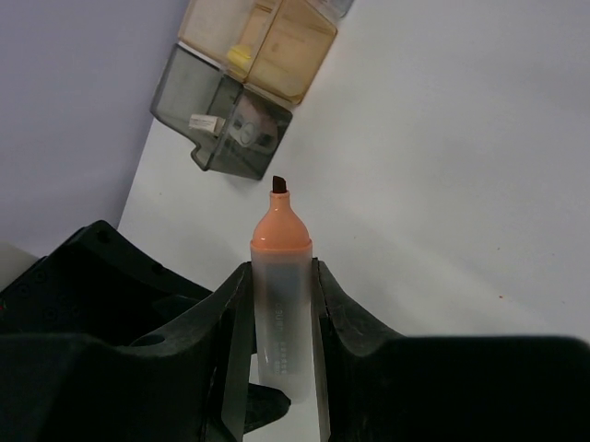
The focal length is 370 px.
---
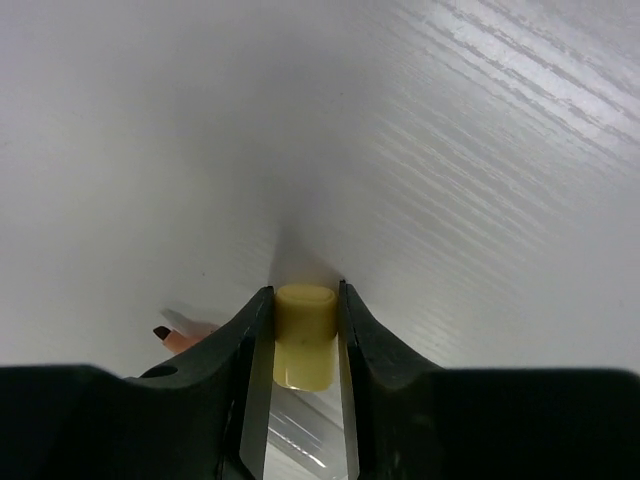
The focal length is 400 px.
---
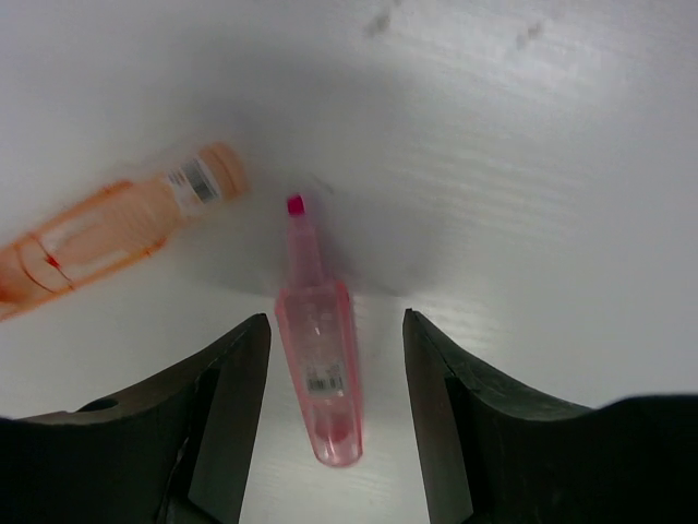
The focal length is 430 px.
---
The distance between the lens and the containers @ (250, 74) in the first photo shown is 11.2in.
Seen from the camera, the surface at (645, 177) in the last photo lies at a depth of 5.5in.
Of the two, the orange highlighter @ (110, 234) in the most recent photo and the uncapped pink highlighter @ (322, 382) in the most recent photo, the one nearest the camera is the orange highlighter.
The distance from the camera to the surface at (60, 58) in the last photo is 5.1in.
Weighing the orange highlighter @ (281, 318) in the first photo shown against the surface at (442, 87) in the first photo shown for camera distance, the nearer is the orange highlighter @ (281, 318) in the first photo shown.
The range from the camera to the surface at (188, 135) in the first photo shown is 15.2in.
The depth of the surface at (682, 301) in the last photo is 6.3in.
